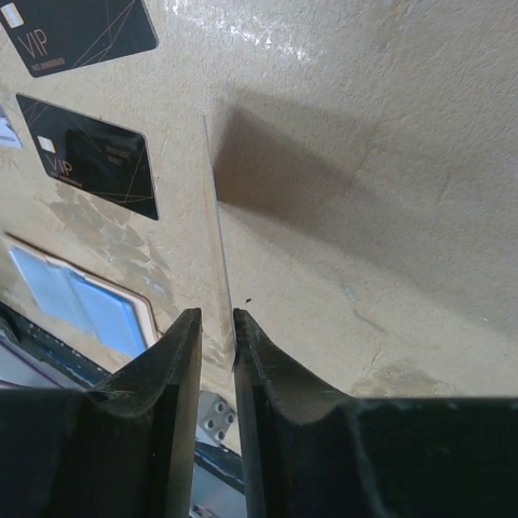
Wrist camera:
Going 7 cm along the direction the fingers point: short of the black card at (x=57, y=35) still? Return JSON.

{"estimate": true}

How far to the left or right of where the gripper is pointing is the black card at (x=57, y=35) (cm)? Return JSON. Use signs: + is left.

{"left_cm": 6.6}

